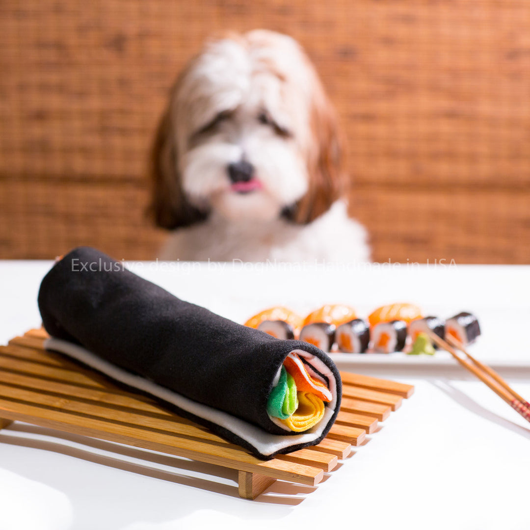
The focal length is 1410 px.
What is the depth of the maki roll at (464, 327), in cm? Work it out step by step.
Endpoints: (445, 329), (480, 329)
Real size ≈ 3.1 cm
Apparent size = 480 − 445 = 35 px
Depth = focal length × real size / apparent size = 1410 × 3.1 / 35 = 124.9 cm
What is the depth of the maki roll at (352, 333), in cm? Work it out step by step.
Endpoints: (355, 319), (355, 353)
Real size ≈ 3.0 cm
Apparent size = 353 − 319 = 34 px
Depth = focal length × real size / apparent size = 1410 × 3.0 / 34 = 124.4 cm
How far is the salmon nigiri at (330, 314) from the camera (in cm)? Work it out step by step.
Endpoints: (306, 317), (357, 317)
Real size ≈ 4.6 cm
Apparent size = 357 − 306 = 51 px
Depth = focal length × real size / apparent size = 1410 × 4.6 / 51 = 127.2 cm
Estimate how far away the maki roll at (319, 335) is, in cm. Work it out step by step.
Endpoints: (302, 328), (334, 340)
Real size ≈ 3.0 cm
Apparent size = √((334 − 302)² + (340 − 328)²) = 34 px
Depth = focal length × real size / apparent size = 1410 × 3.0 / 34 = 124.4 cm
